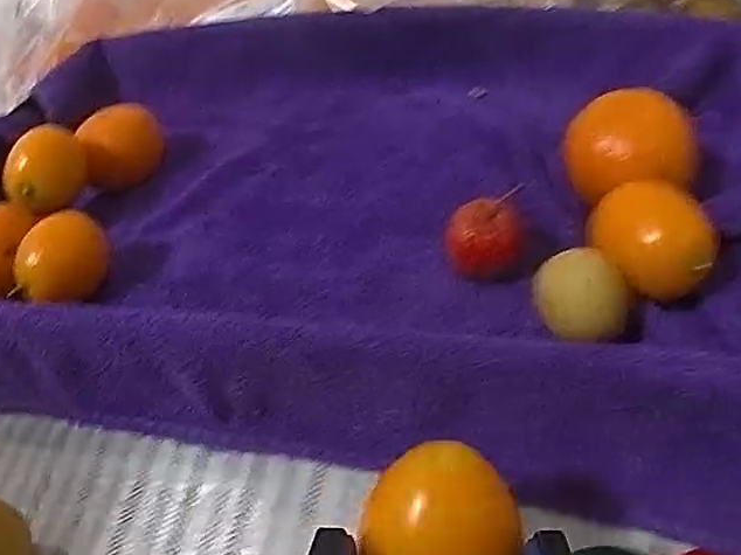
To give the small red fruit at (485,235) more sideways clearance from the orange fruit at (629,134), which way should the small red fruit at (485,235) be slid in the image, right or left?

Left

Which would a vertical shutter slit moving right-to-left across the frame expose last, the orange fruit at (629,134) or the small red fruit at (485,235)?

The small red fruit

